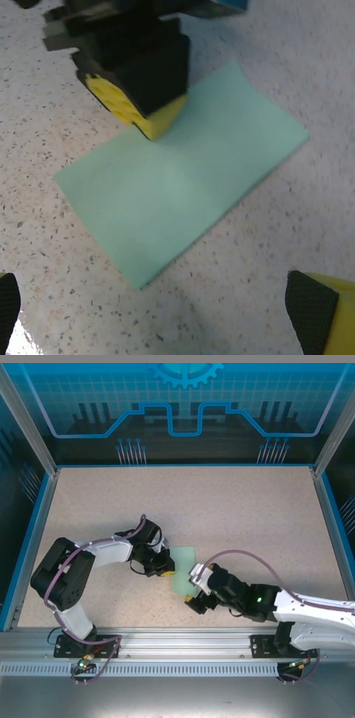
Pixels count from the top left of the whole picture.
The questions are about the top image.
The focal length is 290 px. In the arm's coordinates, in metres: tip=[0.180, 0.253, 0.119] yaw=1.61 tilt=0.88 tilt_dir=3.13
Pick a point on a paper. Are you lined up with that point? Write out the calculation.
Paper: pixel (185, 178)
Where the gripper would land if lowered straight down: (144, 299)
Offset right in the picture: about 0.032 m
Offset up in the picture: about 0.088 m
Picture right, in the arm's axes = (cos(yaw), sin(yaw)) = (cos(1.61), sin(1.61)) = (-0.039, 0.999)
Picture up, in the arm's axes = (-sin(yaw), cos(yaw)) = (-0.999, -0.039)
Move = offset right * picture right + offset up * picture up = 0.032 * (-0.039, 0.999) + 0.088 * (-0.999, -0.039) = (-0.089, 0.029) m
Goal = tip + move = (0.180, 0.253) + (-0.089, 0.029) = (0.091, 0.282) m
Length of the move = sqrt((-0.089)^2 + 0.029^2) = 0.094 m
Lined up (within 0.02 m)? 0.094 >= 0.02, so no
